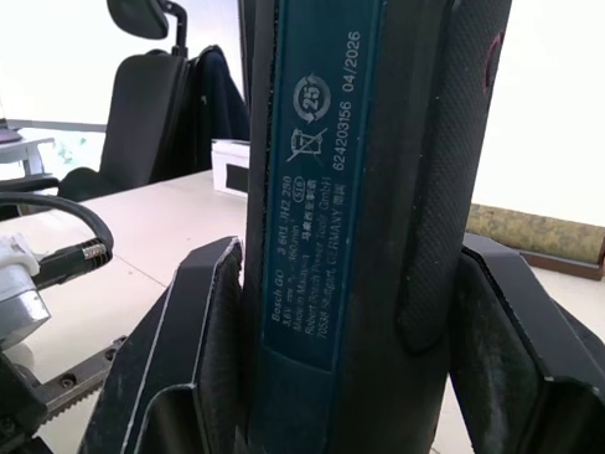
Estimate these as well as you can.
Q1. distance from camera to pixel x=543, y=349 (m)?
A1. 0.061 m

Q2. distance from camera to pixel x=319, y=155 (m)?
A2. 0.065 m

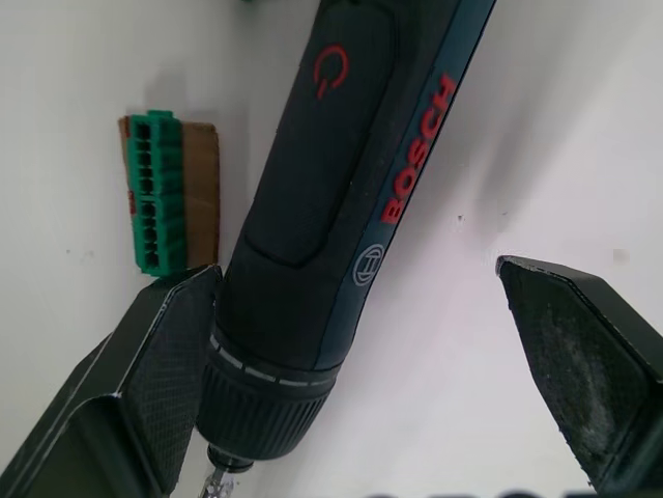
Q3. distance from camera to pixel x=224, y=49 (m)?
A3. 0.121 m

Q4. distance from camera to pixel x=221, y=21 (m)?
A4. 0.119 m

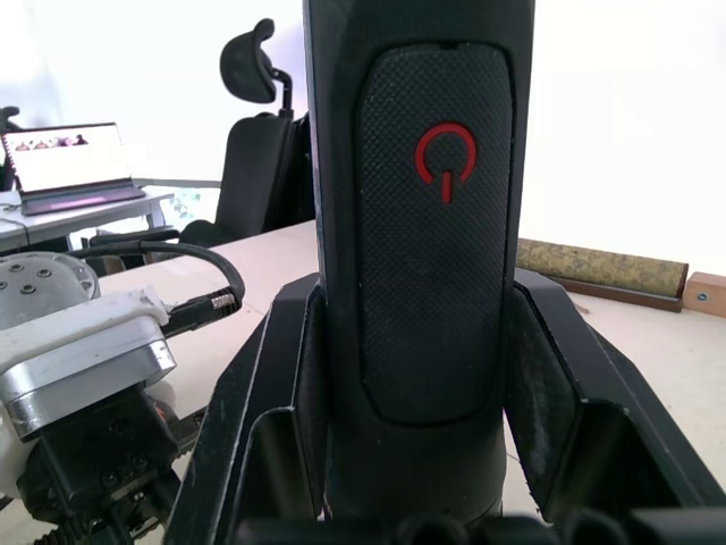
Q5. distance from camera to pixel x=398, y=487 (m)?
A5. 0.083 m

Q6. distance from camera to pixel x=55, y=385 (m)?
A6. 0.118 m

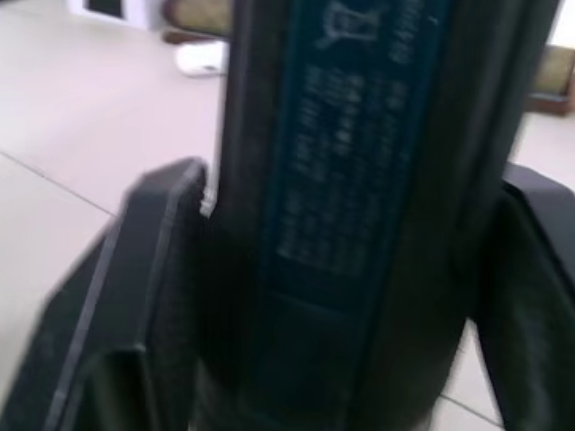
Q7. distance from camera to pixel x=528, y=257 (m)?
A7. 0.070 m

Q8. distance from camera to pixel x=556, y=305 (m)?
A8. 0.065 m

